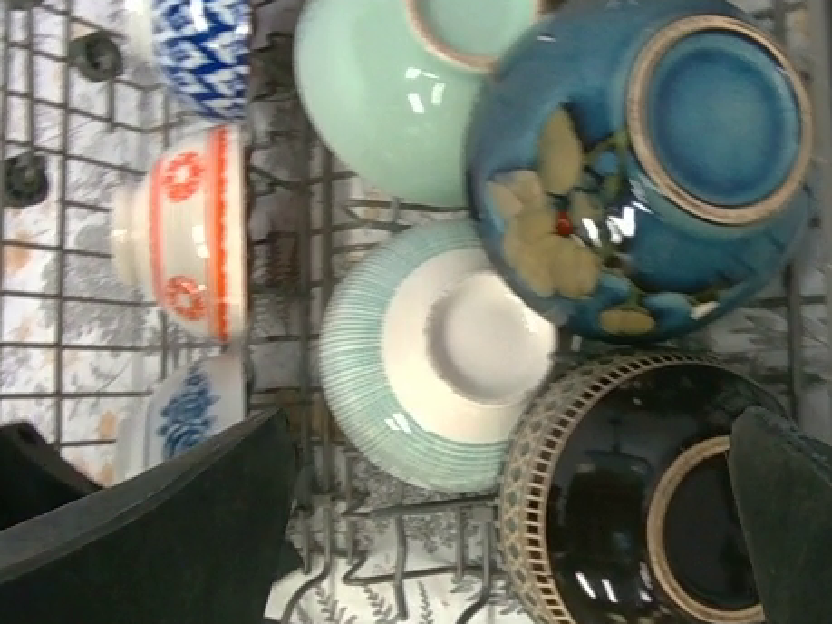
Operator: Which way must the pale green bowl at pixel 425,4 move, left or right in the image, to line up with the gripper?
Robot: right
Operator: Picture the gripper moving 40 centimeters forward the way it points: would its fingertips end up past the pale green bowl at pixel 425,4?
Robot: yes
